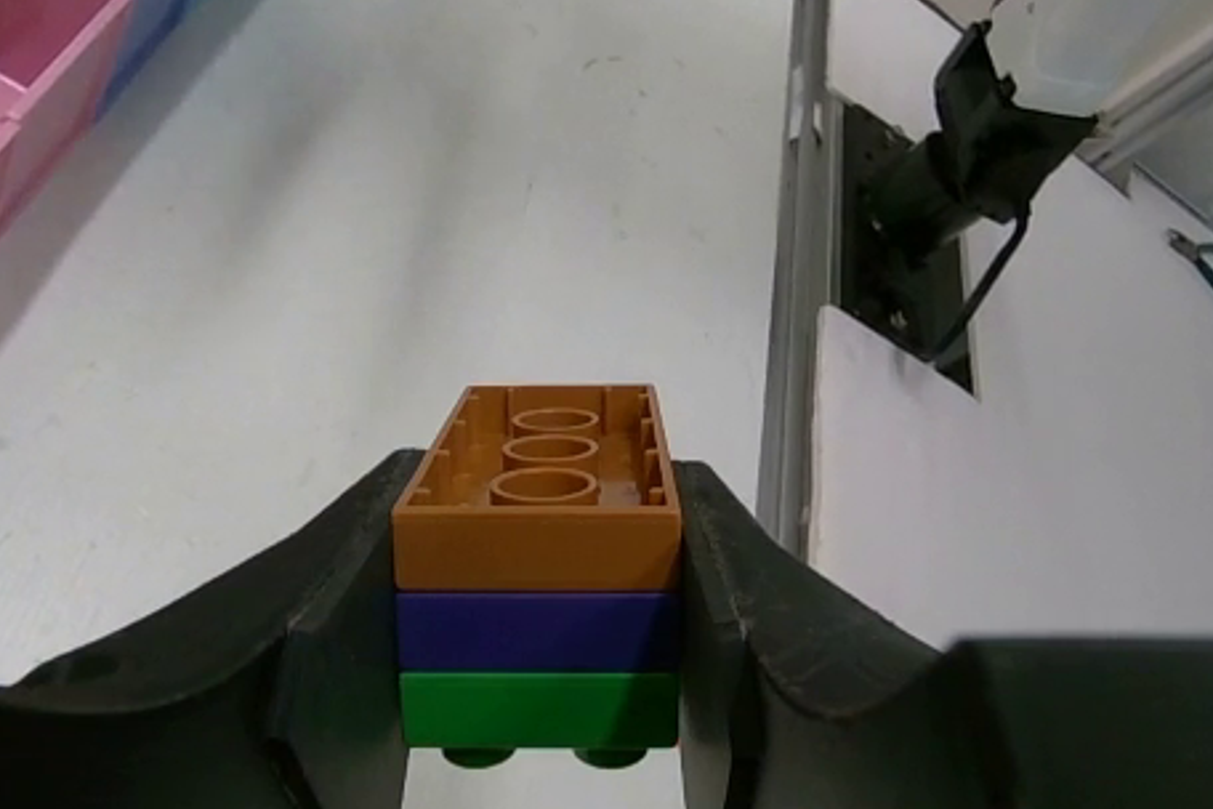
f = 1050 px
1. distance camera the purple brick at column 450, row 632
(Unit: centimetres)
11.6 cm
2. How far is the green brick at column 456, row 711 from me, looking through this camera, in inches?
4.7 in
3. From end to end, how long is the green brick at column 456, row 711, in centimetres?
3.1 cm
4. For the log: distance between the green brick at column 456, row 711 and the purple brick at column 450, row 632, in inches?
0.4 in
